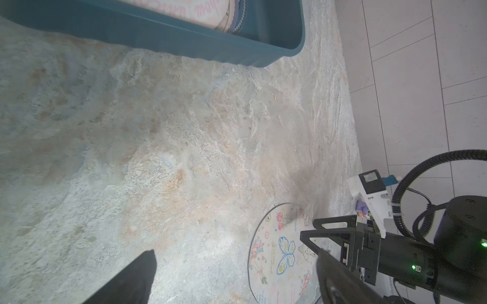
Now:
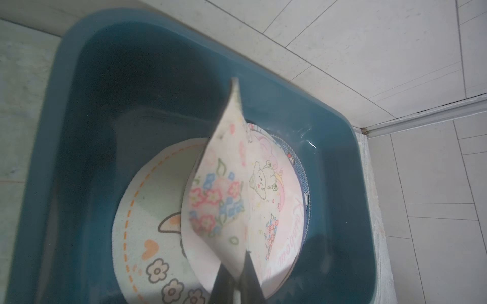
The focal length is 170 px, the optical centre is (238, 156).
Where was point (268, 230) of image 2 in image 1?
out of view
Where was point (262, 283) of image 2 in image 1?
[173, 11]
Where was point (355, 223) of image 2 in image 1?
[286, 0]
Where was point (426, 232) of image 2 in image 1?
[387, 71]
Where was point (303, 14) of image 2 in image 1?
out of view
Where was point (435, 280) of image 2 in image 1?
[392, 114]
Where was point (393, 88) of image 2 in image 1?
out of view
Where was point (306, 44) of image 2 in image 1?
out of view
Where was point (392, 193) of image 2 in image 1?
[358, 44]
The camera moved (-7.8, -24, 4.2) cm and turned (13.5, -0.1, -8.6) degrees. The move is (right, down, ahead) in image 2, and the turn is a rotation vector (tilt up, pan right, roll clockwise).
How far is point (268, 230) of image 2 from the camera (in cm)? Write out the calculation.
In image 1: out of view, so can't triangulate
Depth ≈ 19.4 cm
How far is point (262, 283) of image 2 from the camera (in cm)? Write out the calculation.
In image 1: (173, 11)
Lens distortion: small, but non-square pixels can throw off triangulation
Depth ≈ 18.1 cm
